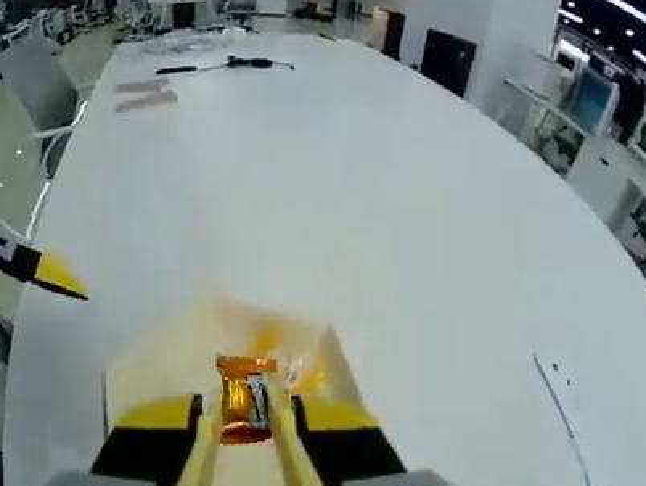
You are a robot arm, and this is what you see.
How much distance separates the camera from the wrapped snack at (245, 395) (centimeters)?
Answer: 12.4 centimeters
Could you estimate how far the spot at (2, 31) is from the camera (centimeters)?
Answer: 276.5 centimeters
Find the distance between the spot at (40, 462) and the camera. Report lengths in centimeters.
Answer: 16.1 centimeters
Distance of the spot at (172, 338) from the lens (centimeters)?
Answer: 26.2 centimeters
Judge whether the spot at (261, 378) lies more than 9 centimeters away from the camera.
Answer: yes
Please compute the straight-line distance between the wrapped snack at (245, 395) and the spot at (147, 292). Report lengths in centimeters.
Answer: 24.3 centimeters
